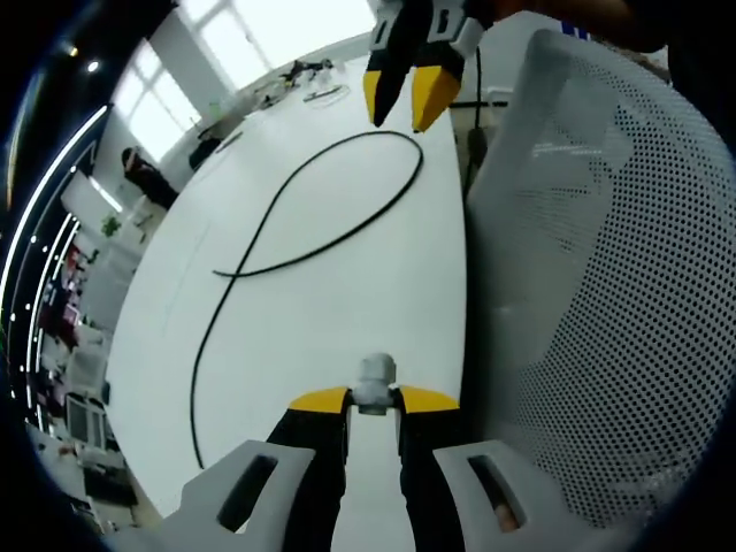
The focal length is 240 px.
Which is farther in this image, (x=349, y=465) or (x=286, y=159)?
(x=286, y=159)

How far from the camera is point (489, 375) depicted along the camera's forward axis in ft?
0.65

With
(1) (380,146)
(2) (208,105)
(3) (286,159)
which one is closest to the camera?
(1) (380,146)

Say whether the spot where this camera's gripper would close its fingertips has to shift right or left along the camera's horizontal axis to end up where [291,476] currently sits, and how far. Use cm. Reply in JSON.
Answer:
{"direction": "left", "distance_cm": 2.4}

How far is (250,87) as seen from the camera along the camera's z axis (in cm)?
167.7

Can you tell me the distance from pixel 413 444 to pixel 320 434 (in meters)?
0.03

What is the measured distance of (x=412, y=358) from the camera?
219 millimetres

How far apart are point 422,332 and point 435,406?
0.488 ft

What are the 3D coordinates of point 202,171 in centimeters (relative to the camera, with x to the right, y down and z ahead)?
(-76.4, -48.5, 83.3)

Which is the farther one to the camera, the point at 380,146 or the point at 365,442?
the point at 380,146

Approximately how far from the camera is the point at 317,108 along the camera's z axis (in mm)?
672

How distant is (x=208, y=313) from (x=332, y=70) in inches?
60.82

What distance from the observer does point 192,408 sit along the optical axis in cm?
26.5

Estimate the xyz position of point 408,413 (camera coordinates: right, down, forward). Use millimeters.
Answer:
(14, 49, 78)

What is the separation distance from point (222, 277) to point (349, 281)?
256mm

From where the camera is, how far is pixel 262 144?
66.2 cm

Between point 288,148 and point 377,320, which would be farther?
point 288,148

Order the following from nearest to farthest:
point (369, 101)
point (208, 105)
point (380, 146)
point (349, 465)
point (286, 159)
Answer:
point (369, 101) → point (349, 465) → point (380, 146) → point (286, 159) → point (208, 105)

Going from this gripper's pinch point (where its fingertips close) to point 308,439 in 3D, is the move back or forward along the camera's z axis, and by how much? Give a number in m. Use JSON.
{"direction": "back", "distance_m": 0.054}

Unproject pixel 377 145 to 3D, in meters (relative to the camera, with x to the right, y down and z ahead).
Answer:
(0.012, -0.253, 0.414)

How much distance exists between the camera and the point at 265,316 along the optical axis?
11.82 inches

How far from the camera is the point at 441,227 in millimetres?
279

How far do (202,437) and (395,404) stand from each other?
339mm

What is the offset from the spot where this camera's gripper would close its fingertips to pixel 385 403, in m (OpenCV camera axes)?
(0.003, 0.001, -0.009)

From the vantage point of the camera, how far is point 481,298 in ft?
0.78

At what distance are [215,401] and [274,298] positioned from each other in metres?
0.18

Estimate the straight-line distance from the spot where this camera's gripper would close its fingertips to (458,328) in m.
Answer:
0.13
